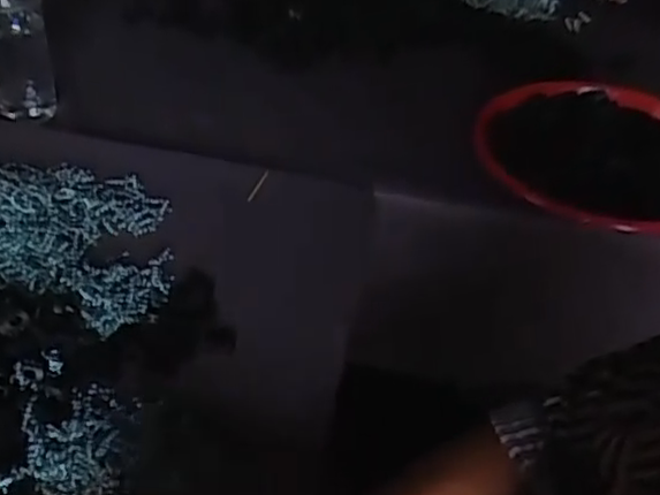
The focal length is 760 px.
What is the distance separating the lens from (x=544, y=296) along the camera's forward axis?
2.392 feet

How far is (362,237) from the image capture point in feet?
2.236

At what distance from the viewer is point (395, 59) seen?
0.921 m

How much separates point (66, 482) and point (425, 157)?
24.38 inches

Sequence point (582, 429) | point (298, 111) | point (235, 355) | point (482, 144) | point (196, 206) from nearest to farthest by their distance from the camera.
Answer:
point (582, 429)
point (235, 355)
point (196, 206)
point (482, 144)
point (298, 111)

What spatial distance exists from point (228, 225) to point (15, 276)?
18.8 cm

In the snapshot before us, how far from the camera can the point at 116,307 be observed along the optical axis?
0.544 meters

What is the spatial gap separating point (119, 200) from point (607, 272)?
1.433 feet

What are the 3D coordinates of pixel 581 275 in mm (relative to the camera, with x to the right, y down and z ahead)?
(219, 27, 724)

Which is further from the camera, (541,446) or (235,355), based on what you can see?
(235,355)

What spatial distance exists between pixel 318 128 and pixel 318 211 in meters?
0.245

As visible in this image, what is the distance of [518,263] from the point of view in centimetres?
70.8

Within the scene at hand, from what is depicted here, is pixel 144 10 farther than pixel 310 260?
Yes

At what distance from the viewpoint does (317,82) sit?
2.869ft

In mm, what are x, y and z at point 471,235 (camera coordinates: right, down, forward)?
(119, -10, 694)

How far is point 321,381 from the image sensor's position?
1.681ft

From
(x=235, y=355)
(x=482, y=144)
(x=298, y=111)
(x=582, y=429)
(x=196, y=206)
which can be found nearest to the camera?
(x=582, y=429)

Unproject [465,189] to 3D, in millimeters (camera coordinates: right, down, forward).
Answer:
(119, -52, 728)

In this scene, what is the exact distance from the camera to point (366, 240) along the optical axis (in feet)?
2.237

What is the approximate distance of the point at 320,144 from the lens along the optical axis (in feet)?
2.998

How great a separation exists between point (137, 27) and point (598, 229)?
1.869ft

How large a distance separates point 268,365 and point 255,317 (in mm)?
140

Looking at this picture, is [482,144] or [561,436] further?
[482,144]
